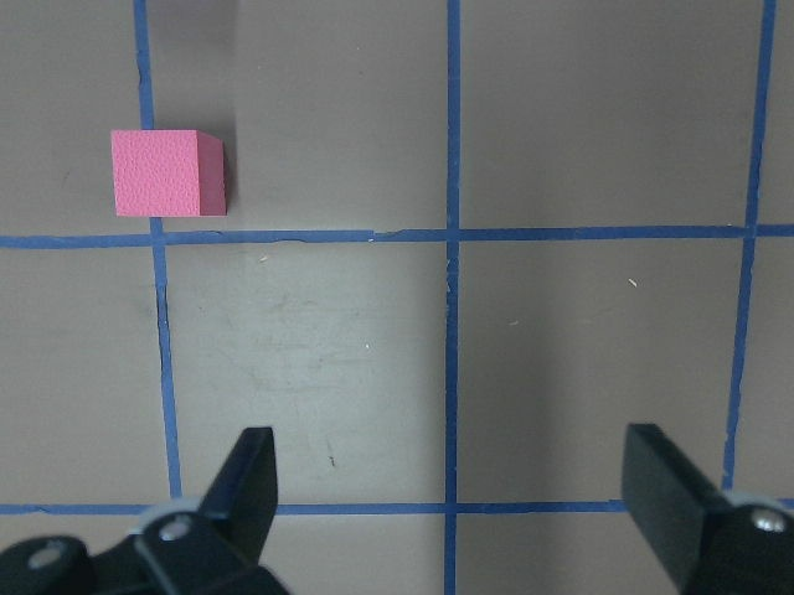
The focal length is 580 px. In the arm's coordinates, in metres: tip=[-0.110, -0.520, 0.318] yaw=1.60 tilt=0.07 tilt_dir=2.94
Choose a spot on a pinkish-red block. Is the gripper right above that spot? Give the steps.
Pinkish-red block: at (166, 170)
Spot straight below the gripper: (424, 288)
Error right in the picture ≈ -0.180 m
Error up in the picture ≈ 0.093 m
Picture right, in the arm's axes = (cos(yaw), sin(yaw)) = (cos(1.60), sin(1.60)) = (-0.029, 1.000)
Picture up, in the arm's axes = (-sin(yaw), cos(yaw)) = (-1.000, -0.029)
Move = error right × picture right + error up × picture up = -0.180 × (-0.029, 1.000) + 0.093 × (-1.000, -0.029) = (-0.088, -0.183) m
New position = tip + move = (-0.110, -0.520) + (-0.088, -0.183) = (-0.198, -0.703) m
Length of the move = √((-0.088)² + (-0.183)²) = 0.203 m
Lined up (within 0.02 m)? 0.203 ≥ 0.02, so no
